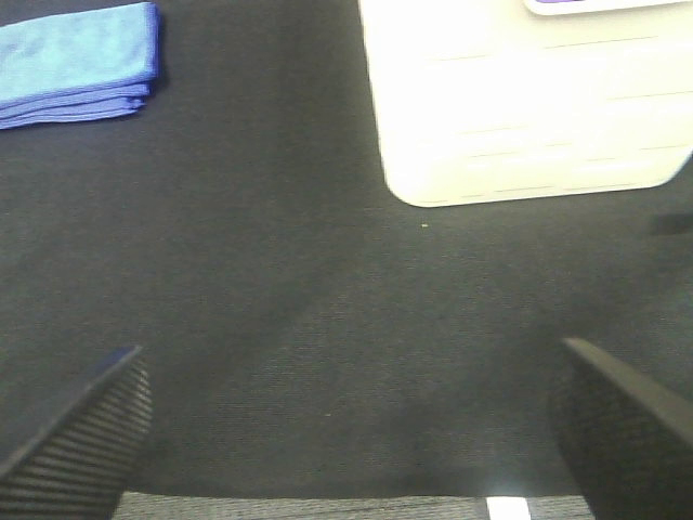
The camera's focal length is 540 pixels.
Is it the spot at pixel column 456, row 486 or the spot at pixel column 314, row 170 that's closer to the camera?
the spot at pixel column 456, row 486

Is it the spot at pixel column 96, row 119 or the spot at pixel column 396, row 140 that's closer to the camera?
the spot at pixel column 396, row 140

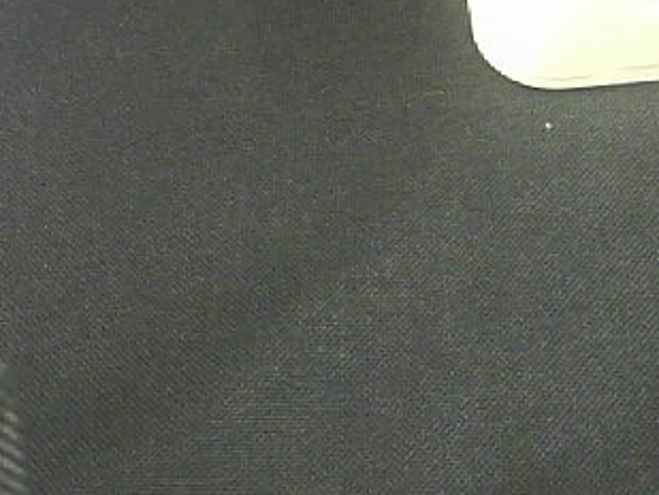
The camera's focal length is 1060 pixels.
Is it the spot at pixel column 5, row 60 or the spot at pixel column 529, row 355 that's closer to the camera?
the spot at pixel column 529, row 355

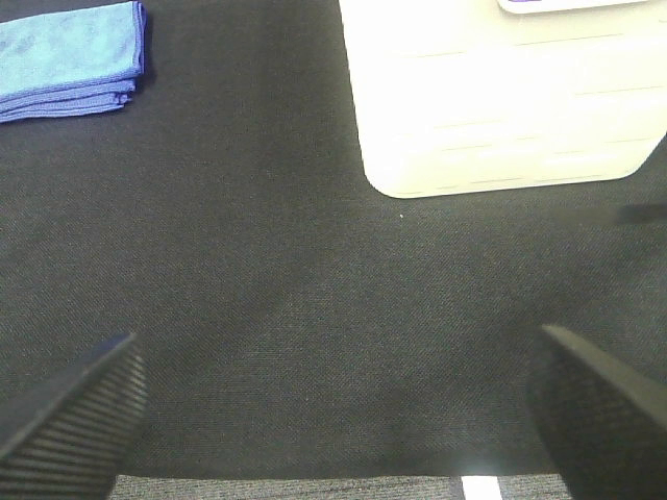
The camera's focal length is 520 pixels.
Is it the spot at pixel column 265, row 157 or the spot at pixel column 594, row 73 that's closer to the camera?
the spot at pixel column 594, row 73

